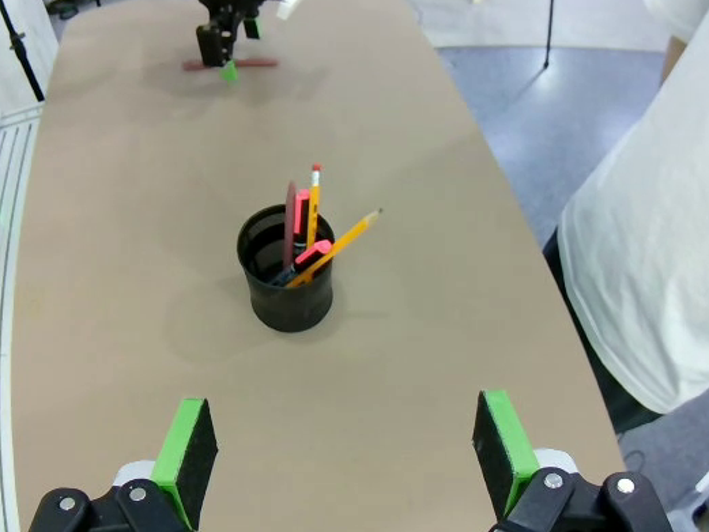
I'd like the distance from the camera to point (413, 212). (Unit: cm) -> 55.4
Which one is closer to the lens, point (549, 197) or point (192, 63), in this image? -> point (192, 63)
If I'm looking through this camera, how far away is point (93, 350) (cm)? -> 44.9
